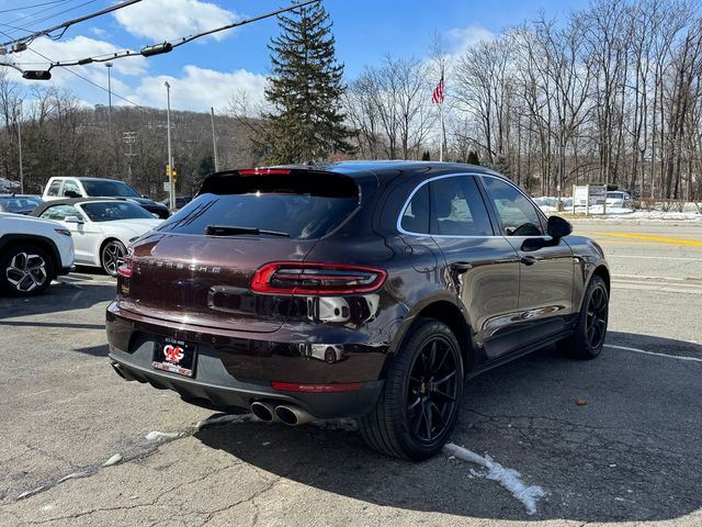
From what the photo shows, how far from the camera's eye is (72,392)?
478cm

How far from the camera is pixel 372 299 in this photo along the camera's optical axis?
10.1 feet

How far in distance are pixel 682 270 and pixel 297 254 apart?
1090 centimetres

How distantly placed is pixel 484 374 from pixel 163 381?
2911 millimetres

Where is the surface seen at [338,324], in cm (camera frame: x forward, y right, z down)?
(300, -6, 30)

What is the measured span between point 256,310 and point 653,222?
30.3 m

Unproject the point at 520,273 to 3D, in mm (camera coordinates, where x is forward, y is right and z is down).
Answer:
(4449, 1247, 77)

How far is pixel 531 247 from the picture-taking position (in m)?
4.61

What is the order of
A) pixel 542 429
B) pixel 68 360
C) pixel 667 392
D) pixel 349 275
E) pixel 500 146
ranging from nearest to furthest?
1. pixel 349 275
2. pixel 542 429
3. pixel 667 392
4. pixel 68 360
5. pixel 500 146

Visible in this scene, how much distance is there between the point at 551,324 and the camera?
497cm

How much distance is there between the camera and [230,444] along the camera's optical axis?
3773 millimetres

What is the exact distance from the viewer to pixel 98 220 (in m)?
11.5

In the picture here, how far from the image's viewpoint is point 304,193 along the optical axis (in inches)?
139

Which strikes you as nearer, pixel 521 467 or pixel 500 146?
pixel 521 467

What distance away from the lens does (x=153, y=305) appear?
137 inches

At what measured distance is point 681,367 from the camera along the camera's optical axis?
544 centimetres

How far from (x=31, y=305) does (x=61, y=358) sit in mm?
3151

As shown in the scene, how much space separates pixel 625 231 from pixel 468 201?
2178 cm

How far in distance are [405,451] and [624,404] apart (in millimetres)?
2039

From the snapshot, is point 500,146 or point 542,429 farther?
point 500,146

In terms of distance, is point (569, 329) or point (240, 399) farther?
point (569, 329)

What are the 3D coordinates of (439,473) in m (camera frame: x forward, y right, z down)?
(3.36, 0.49, 1.17)

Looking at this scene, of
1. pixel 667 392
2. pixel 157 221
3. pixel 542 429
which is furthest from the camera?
pixel 157 221
